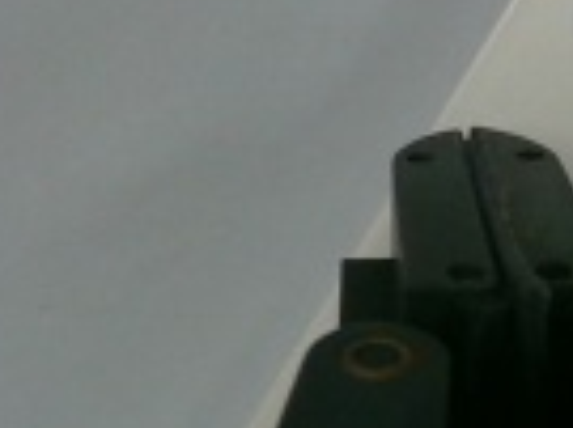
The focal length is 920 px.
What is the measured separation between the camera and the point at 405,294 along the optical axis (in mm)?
76

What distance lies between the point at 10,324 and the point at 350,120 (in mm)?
66

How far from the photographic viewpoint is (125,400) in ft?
0.507

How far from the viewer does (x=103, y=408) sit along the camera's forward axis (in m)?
0.155

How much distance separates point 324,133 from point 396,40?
0.062ft

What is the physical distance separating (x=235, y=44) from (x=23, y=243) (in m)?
0.049

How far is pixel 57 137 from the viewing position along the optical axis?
6.28 inches

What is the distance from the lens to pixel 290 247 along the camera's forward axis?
14.8 cm

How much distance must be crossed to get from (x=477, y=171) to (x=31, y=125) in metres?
0.094

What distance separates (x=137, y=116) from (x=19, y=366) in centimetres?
4.5

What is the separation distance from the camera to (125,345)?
0.508 ft

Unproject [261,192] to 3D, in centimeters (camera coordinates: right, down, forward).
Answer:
(-0.4, -0.4, 15.0)

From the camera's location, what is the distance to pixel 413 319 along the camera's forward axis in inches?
2.97

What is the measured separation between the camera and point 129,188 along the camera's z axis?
0.511ft

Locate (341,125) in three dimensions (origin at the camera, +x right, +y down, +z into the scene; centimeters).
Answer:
(0.9, -1.4, 14.7)

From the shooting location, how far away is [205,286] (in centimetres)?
15.2

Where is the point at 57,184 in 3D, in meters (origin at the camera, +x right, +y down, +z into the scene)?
(-0.038, -0.005, 0.159)
